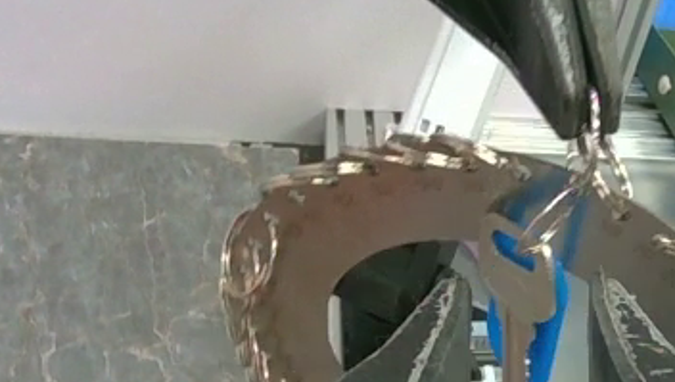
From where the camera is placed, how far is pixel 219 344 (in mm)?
668

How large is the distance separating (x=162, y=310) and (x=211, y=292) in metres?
0.039

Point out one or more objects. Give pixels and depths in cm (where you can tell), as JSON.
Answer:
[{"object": "blue-headed key", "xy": [553, 329], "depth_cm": 17.8}, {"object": "flat silvery toothed wheel", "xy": [346, 217], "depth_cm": 19.0}, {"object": "small keyring", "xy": [585, 181]}]

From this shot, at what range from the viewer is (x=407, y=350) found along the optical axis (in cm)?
10.7

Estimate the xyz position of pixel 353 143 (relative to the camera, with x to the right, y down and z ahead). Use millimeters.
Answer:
(20, -48, 853)

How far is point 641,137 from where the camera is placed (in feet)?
2.936

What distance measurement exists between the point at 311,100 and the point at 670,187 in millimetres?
385

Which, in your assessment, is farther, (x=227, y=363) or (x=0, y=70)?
(x=0, y=70)

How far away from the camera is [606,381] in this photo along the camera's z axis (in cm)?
10.6

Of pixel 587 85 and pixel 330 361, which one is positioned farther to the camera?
pixel 330 361

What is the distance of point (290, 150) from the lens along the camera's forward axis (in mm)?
846

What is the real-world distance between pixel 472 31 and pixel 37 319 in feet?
1.849

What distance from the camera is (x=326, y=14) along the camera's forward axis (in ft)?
2.644

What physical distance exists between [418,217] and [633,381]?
98 millimetres

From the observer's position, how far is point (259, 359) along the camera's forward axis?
0.697 feet

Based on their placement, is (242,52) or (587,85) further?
(242,52)

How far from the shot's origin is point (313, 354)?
0.209 metres

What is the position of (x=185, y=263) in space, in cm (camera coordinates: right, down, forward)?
(-11.9, 6.0, 72.9)
